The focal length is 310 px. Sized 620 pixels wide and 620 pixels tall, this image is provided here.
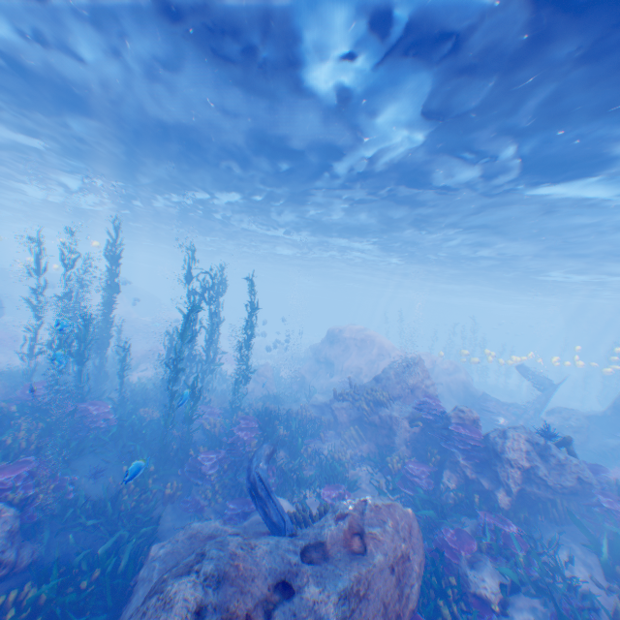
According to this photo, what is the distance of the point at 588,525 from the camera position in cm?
766

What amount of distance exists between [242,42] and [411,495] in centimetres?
1429

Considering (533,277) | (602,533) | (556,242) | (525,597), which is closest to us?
(525,597)

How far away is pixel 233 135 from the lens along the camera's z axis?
12547mm

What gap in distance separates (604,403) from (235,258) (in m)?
45.8

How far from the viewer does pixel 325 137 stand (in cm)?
1179

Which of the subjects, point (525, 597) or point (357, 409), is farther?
point (357, 409)

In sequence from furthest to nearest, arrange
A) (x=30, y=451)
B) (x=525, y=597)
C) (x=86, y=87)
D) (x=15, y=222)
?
(x=15, y=222)
(x=86, y=87)
(x=30, y=451)
(x=525, y=597)

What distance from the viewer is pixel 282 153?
531 inches

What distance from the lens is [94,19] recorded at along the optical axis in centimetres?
799

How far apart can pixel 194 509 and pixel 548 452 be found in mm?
10796

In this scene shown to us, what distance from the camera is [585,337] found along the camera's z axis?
45.2m

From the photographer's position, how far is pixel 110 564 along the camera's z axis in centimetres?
673

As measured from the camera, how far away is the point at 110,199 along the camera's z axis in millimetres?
24141

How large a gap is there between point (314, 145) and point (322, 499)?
42.4ft

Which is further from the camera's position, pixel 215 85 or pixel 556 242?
pixel 556 242

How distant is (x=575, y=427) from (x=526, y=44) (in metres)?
17.4

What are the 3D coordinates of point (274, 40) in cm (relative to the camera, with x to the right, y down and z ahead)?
(-90, -684, 786)

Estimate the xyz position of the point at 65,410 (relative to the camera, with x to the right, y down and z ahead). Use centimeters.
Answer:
(-878, 360, 1113)

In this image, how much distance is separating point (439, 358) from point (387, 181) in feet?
47.2

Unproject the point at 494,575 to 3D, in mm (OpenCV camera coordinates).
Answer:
(4239, 6109, 7121)

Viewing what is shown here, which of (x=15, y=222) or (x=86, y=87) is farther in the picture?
(x=15, y=222)

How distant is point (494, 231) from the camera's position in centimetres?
1947
